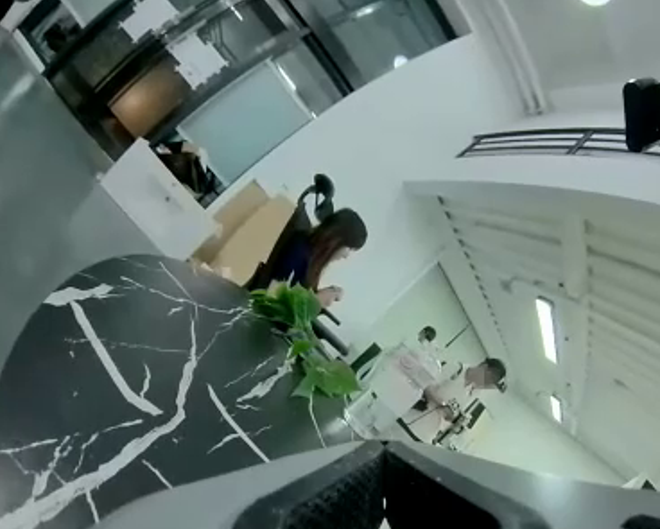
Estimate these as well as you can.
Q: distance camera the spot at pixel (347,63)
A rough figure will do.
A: 2.9 m.
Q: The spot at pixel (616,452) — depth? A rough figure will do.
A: 2.3 m.
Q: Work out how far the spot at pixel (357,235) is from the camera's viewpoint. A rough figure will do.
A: 1.2 m.
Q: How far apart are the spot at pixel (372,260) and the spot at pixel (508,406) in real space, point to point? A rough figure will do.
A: 4.8 m.
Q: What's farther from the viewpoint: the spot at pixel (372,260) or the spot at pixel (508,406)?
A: The spot at pixel (508,406).
